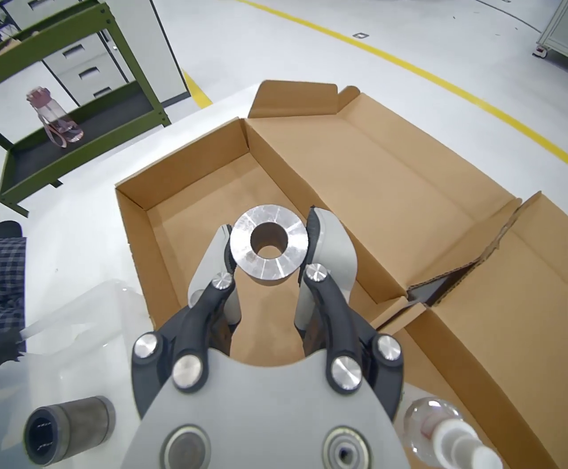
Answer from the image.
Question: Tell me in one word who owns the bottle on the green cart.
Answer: Unknown

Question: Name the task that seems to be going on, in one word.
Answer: Packing

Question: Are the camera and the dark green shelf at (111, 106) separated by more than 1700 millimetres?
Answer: no

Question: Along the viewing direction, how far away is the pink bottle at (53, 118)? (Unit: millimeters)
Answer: about 767 millimetres

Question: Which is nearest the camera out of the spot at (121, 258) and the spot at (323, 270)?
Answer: the spot at (323, 270)

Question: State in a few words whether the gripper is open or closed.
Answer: Partly open, around a ring

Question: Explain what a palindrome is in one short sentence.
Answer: A palindrome is a word or phrase that reads the same forwards and backwards.

